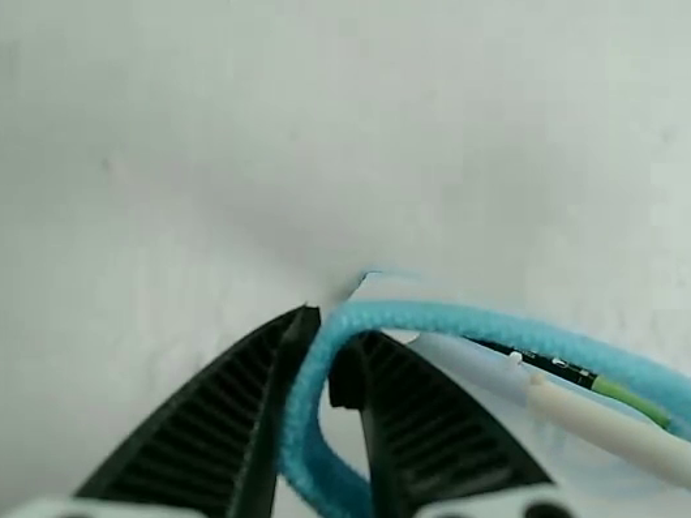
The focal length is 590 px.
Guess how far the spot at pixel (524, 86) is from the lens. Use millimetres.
270

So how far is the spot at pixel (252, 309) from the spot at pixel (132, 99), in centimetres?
11

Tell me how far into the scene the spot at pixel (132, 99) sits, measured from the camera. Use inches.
10

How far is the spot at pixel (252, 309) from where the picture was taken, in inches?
11

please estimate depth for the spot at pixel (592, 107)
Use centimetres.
27

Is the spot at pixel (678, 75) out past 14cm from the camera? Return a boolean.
true

